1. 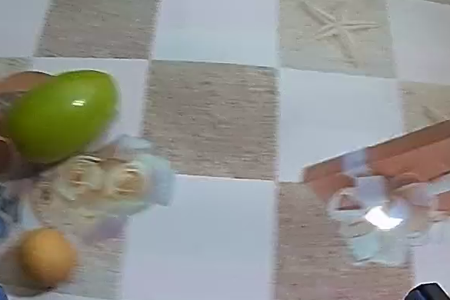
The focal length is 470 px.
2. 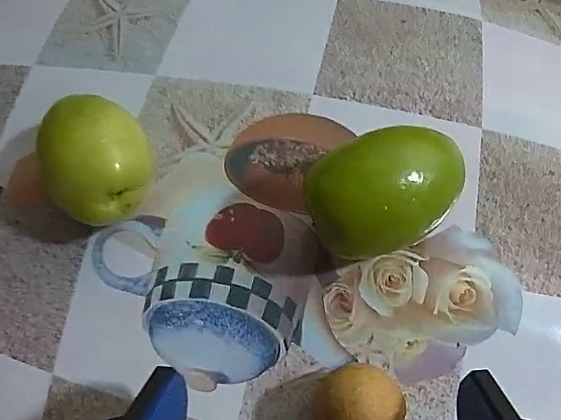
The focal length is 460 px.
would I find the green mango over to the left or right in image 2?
right
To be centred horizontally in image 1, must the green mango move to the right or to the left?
right
